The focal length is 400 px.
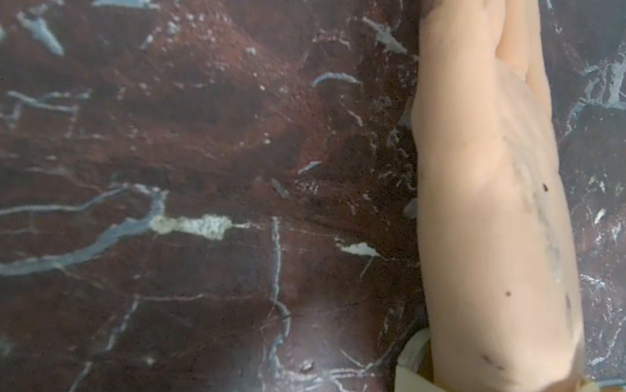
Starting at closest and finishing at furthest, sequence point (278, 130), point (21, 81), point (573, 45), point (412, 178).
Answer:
point (21, 81) < point (278, 130) < point (412, 178) < point (573, 45)

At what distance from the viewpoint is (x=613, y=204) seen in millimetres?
204

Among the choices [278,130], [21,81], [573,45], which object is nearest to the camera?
[21,81]

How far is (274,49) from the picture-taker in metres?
0.12

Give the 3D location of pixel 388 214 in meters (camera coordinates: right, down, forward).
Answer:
(0.026, 0.006, 0.137)

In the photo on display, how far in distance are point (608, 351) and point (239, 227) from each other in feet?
0.67

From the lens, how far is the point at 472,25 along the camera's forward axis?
0.11 meters

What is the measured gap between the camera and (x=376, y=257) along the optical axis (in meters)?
0.13

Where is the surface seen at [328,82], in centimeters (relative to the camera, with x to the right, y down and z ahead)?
(0.5, -3.3, 12.5)

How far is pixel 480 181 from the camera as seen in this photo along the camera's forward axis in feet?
0.34

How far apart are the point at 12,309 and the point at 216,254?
4.6cm

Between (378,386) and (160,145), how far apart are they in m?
0.10

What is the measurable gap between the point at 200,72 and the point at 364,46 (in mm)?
55

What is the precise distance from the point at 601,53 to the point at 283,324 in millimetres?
201

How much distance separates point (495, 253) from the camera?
103 millimetres

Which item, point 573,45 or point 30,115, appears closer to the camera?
point 30,115

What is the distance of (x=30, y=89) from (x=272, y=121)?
0.06 meters

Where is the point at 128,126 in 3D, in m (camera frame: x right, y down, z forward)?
(-0.046, -0.016, 0.099)

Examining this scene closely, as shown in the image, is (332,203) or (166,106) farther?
(332,203)

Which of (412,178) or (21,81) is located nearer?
(21,81)

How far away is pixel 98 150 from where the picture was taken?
3.80 inches

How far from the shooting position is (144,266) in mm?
101

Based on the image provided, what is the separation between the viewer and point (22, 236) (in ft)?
0.29
